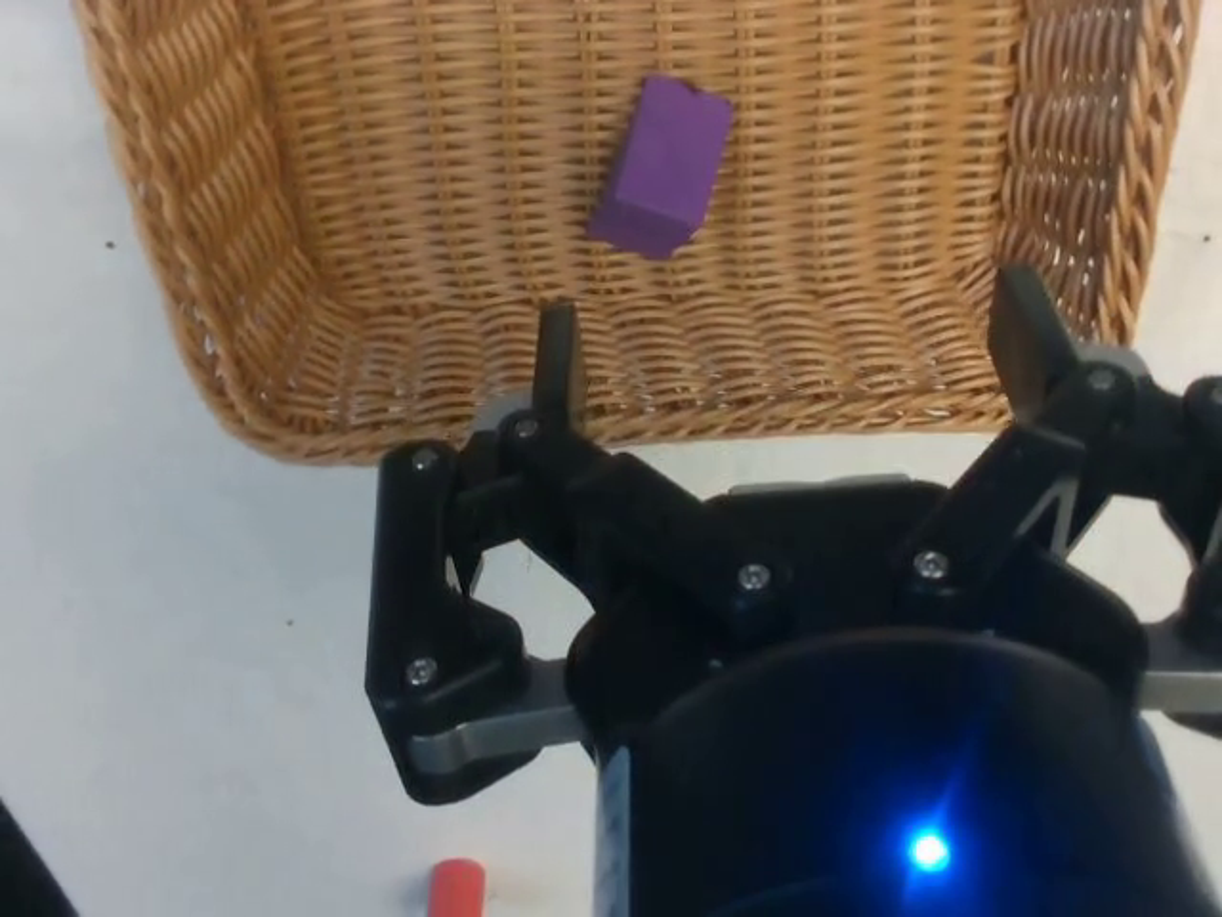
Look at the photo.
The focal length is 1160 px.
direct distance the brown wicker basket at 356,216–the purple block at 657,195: 10 centimeters
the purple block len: 5 centimeters
